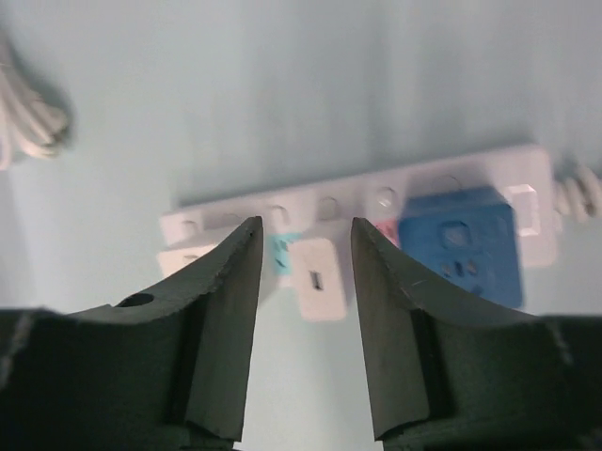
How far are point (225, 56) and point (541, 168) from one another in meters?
0.26

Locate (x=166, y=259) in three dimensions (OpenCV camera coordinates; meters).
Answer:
(-0.103, 0.024, 0.271)

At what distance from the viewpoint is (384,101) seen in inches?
10.75

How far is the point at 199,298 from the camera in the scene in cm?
7.6

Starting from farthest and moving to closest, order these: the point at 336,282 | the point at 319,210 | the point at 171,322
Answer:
1. the point at 319,210
2. the point at 336,282
3. the point at 171,322

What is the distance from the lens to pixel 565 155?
0.789 feet

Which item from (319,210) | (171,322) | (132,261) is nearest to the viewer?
(171,322)

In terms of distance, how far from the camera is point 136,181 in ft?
1.20

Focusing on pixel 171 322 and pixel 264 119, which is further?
pixel 264 119

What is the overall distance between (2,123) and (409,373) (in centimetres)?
46.4

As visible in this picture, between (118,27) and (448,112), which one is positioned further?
(118,27)

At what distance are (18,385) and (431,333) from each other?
0.06m

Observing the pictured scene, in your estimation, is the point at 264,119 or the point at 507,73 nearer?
the point at 507,73

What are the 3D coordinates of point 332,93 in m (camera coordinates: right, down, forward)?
(0.021, -0.104, 0.285)

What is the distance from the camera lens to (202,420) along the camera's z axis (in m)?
0.08

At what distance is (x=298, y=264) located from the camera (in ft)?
0.77

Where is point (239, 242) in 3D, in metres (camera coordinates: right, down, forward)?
(-0.021, 0.005, 0.118)

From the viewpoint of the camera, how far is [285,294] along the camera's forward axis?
33.0 cm

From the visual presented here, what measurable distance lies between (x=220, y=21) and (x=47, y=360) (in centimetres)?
32.8

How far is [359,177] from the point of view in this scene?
0.28 m

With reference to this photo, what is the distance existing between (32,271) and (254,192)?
32.8cm

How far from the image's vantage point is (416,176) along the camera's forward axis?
10.43 inches

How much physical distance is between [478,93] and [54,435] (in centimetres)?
28.2
